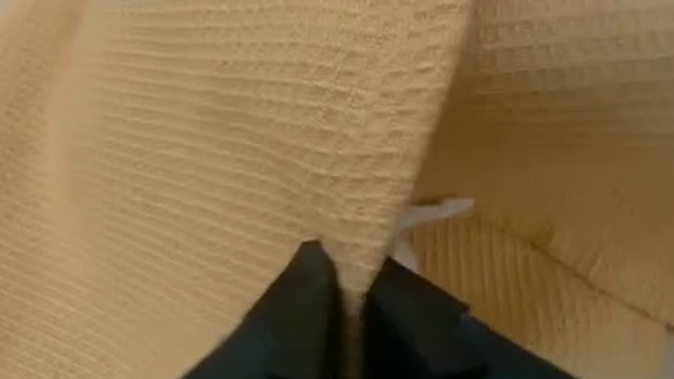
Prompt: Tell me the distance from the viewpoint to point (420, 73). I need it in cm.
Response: Depth: 9.4 cm.

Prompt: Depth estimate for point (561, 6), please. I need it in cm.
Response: Its depth is about 12.6 cm.

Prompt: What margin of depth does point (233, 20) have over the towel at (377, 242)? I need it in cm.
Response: The gap is 2.3 cm.

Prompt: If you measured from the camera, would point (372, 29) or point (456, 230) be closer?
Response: Point (372, 29), it seems.

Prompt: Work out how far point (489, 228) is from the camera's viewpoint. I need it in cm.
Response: Estimated at 19.6 cm.

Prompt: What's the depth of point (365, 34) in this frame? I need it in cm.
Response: Close to 10.1 cm.

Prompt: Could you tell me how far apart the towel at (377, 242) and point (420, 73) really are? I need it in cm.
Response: I'd say 2.8 cm.

